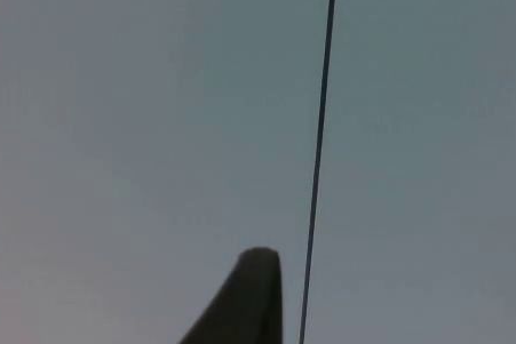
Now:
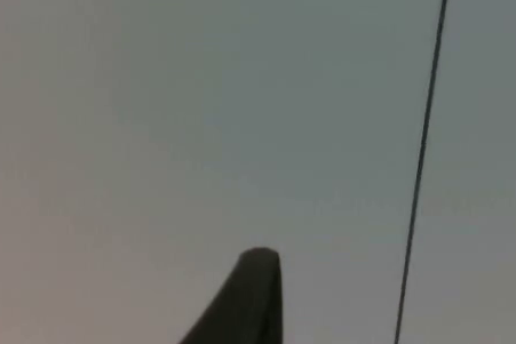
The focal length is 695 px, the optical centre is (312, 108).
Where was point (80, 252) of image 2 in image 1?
out of view
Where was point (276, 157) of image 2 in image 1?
[157, 118]
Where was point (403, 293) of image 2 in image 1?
[307, 260]
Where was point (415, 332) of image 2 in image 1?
[323, 300]
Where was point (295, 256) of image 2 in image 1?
[187, 228]
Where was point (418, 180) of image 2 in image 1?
[317, 137]
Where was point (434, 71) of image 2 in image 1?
[328, 16]
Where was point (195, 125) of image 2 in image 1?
[59, 85]
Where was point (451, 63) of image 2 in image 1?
[346, 6]
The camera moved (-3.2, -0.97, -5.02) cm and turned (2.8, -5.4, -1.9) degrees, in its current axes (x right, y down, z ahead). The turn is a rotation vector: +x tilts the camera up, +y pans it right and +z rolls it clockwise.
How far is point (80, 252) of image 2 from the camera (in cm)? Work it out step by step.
In image 1: out of view, so can't triangulate
Depth ≈ 55.1 cm
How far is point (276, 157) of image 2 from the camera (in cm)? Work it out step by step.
In image 1: (157, 118)
Lens distortion: small
With the camera's turn undone = (157, 118) rotated by (-2.8, 5.4, 1.9) degrees = (224, 148)
Parallax in x = 224 − 276 = -52 px
Pixels from centre = 224 − 312 = -88 px
Depth = (focal length × move right − pixels from centre × move ahead) / parallax = (695 × (-3.2) − (-88) × (-5.02)) / (-52) = (-2224 − 441.76) / (-52) = -2665.76 / (-52) = 51.3 cm
